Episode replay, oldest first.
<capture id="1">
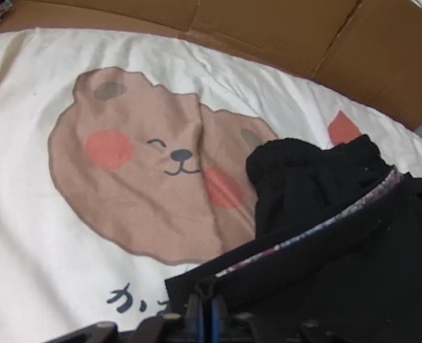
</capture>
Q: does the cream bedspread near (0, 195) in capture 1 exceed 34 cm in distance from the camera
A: No
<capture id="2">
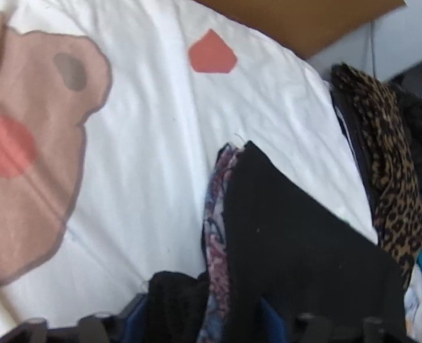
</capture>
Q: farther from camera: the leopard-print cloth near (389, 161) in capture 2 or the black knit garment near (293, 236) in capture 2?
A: The leopard-print cloth
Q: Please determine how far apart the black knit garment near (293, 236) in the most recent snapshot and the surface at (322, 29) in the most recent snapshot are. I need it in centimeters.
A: About 34 cm
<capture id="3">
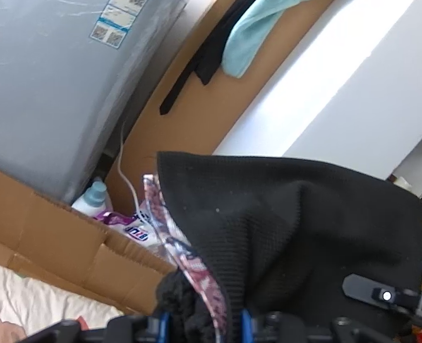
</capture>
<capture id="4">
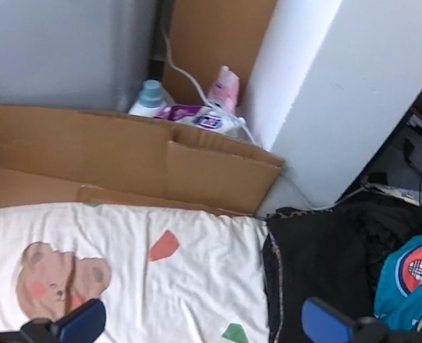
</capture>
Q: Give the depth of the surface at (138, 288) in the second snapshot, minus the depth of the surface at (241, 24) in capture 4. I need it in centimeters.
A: -53 cm
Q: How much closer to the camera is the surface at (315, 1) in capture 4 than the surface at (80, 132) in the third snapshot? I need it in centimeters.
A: 12 cm
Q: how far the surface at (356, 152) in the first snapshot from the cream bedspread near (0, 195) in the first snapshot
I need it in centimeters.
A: About 29 cm
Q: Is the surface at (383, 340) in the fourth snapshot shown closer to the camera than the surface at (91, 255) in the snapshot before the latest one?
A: Yes
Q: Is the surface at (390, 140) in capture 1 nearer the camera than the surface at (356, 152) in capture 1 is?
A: No
